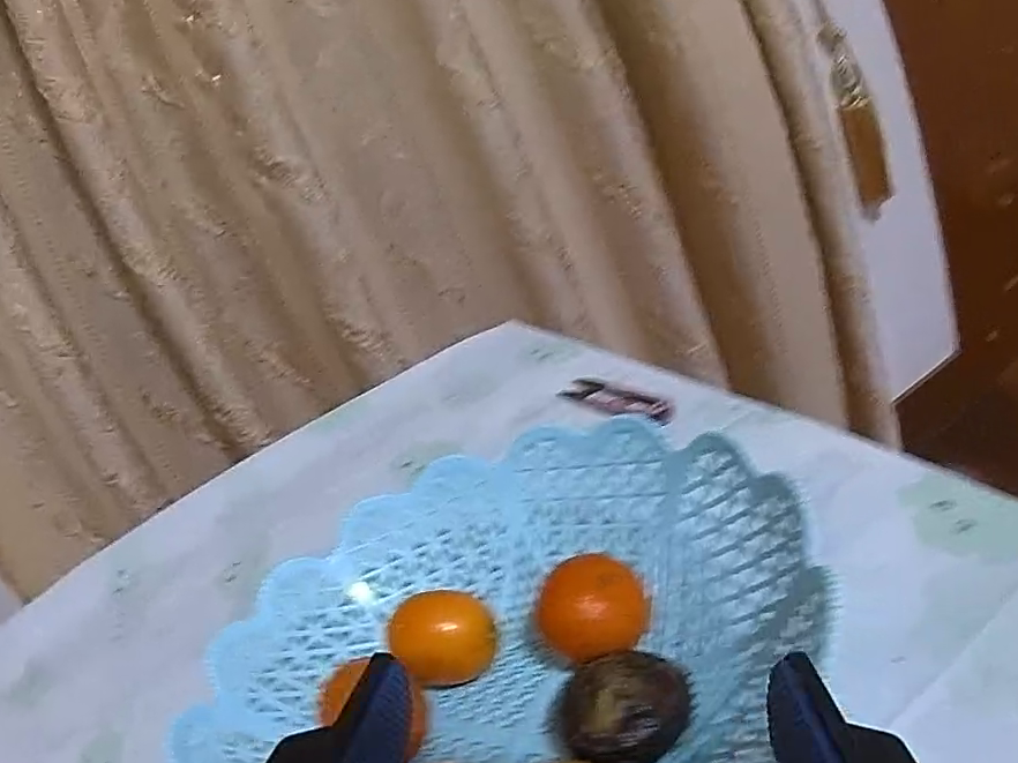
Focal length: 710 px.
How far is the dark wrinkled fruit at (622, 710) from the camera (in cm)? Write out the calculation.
Real size ≈ 3.7 cm
Endpoints: (565, 683), (679, 738)
Size in pixels = √((679 - 565)² + (738 - 683)²) = 127 px
Depth = focal length × real size / size in pixels = 710 × 3.7 / 127 = 20.7 cm
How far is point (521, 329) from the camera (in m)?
0.571
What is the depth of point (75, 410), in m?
0.562
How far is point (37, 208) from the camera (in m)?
0.552
